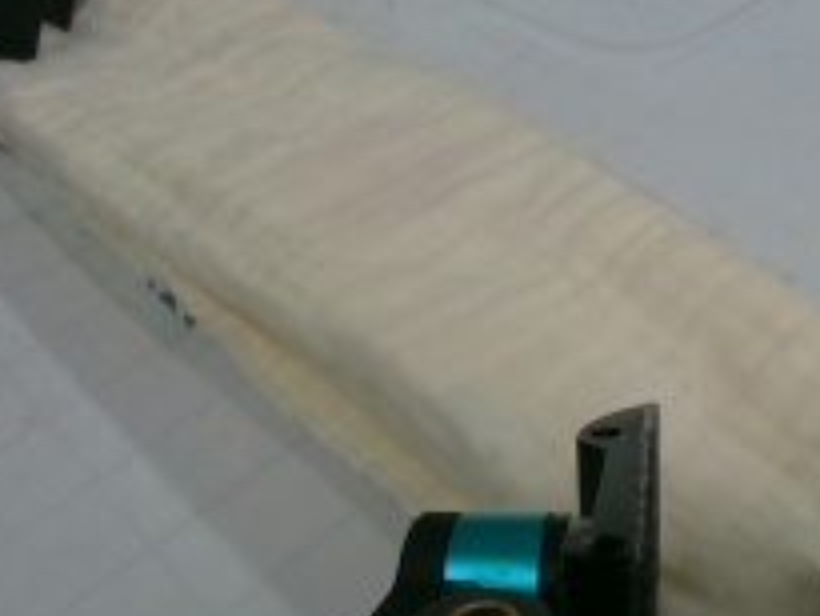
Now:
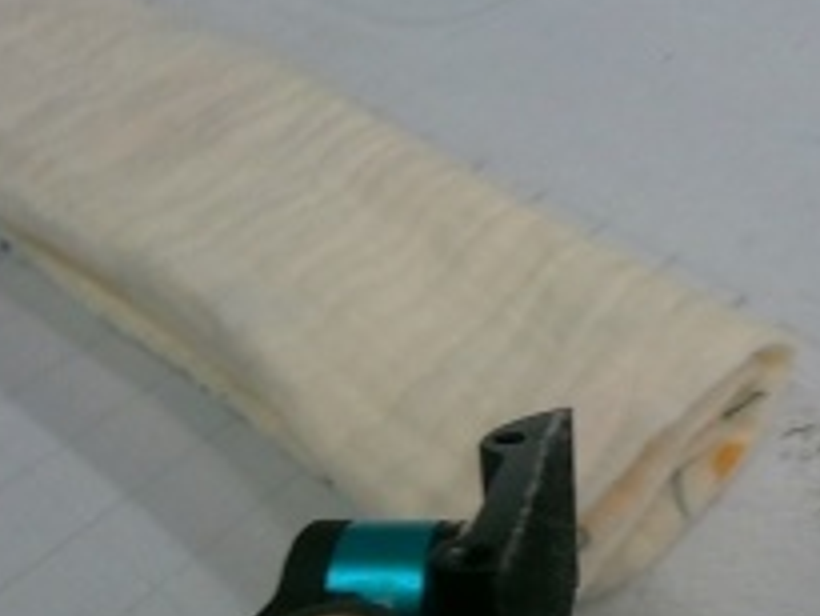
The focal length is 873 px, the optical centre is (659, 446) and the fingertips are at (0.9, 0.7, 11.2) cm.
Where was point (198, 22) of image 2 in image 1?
[390, 44]
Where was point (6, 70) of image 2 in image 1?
[197, 103]
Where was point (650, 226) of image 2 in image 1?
out of view
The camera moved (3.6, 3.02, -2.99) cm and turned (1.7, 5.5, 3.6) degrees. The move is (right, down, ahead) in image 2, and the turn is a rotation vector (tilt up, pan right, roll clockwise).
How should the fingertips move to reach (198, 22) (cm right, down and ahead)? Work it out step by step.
Match in image 1: (390, 44)
Lens distortion: small
Corrected for the turn = (390, 44) rotated by (-1.7, -5.5, -3.6) degrees = (275, 82)
Disparity in x = 275 - 198 = 77 px
Pixels from centre = 275 - 659 = -384 px
Depth = (focal length · move right - pixels from centre · move ahead) / disparity = (873 · 3.6 - (-384) · (-2.99)) / 77 = (3142.8 - 1148.16) / 77 = 1994.64 / 77 = 25.9 cm
Right of the camera ≈ -13.9 cm
Down from the camera ≈ -12.7 cm
Offset = (right, down, depth) - fingertips = (-13.9, -12.7, 25.9) - (0.9, 0.7, 11.2) = (-14.8, -13.4, 14.7) cm
Would closing now pinch that exact spot? no
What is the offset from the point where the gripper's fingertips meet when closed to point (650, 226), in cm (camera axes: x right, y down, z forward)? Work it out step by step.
Match in image 1: out of view, so can't triangulate
Depth ≈ 20.3 cm
Right of the camera = (x - centre x) · depth / focal length = (650 - 659) · 20.3 / 873 = -0.2 cm
Down from the camera = (y - centre y) · depth / focal length = (226 - 446) · 20.3 / 873 = -5.1 cm
Offset = (right, down, depth) - fingertips = (-0.2, -5.1, 20.3) - (0.9, 0.7, 11.2) = (-1.1, -5.8, 9.1) cm
Would closing now pinch that exact spot? no
